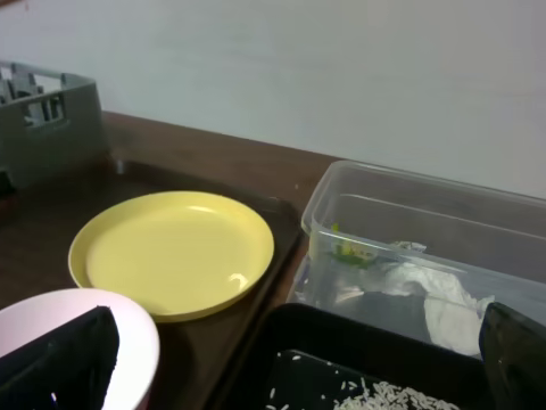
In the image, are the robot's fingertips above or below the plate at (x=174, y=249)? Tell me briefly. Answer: In the image, the robot's fingertips are below the plate at (x=174, y=249).
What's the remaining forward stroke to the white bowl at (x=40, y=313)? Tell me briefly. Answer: 0.116 metres or so.
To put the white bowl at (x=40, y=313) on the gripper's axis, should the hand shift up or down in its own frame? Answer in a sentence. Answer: Shift down.
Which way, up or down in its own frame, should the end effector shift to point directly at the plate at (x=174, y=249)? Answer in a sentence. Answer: It's down in the gripper's frame.
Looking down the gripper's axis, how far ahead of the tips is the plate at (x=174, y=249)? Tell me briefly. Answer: Still 0.243 metres.
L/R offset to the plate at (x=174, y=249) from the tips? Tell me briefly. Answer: Around 0.118 metres left.
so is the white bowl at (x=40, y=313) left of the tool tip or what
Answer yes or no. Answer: yes
